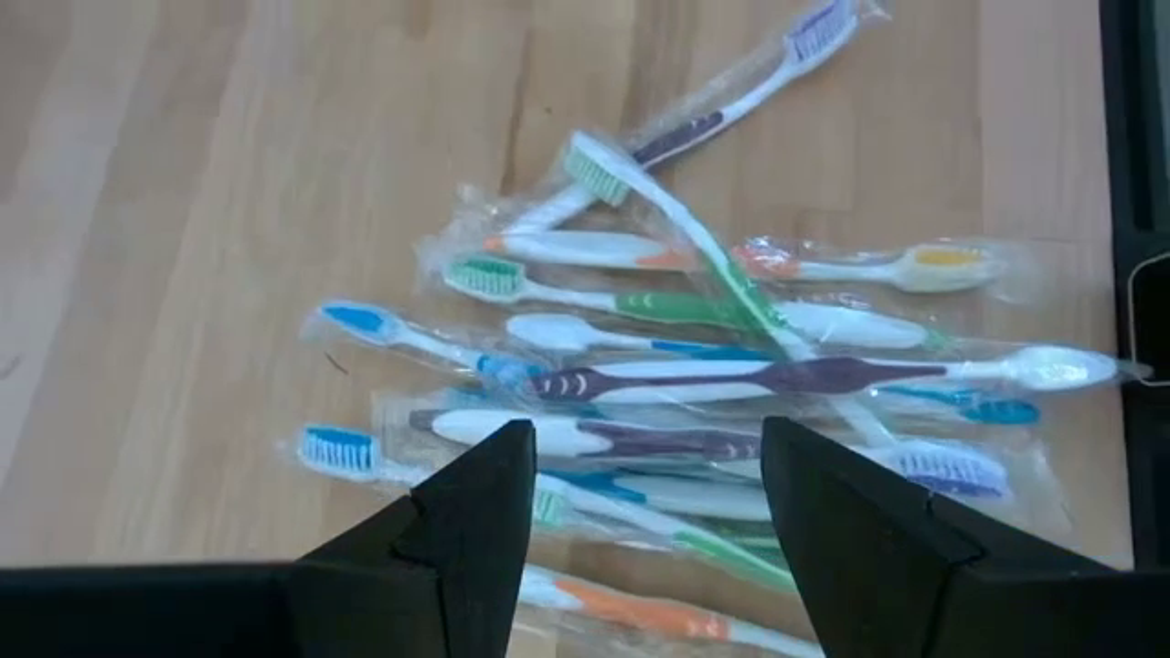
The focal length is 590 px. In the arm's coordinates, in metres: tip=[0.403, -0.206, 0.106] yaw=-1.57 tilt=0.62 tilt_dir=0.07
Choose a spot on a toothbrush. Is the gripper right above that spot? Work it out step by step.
Toothbrush: at (823, 30)
Where the gripper would land: (635, 463)
Error right in the picture ≈ 0.078 m
Error up in the picture ≈ 0.168 m
Picture right, in the arm's axes = (cos(yaw), sin(yaw)) = (cos(-1.57), sin(-1.57)) = (0.001, -1.000)
Picture up, in the arm's axes = (-sin(yaw), cos(yaw)) = (1.000, 0.001)
Move = error right × picture right + error up × picture up = 0.078 × (0.001, -1.000) + 0.168 × (1.000, 0.001) = (0.168, -0.078) m
Goal = tip + move = (0.403, -0.206) + (0.168, -0.078) = (0.571, -0.284) m
Distance to move = √(0.168² + (-0.078)²) = 0.185 m
Lined up (within 0.02 m)? 0.185 ≥ 0.02, so no
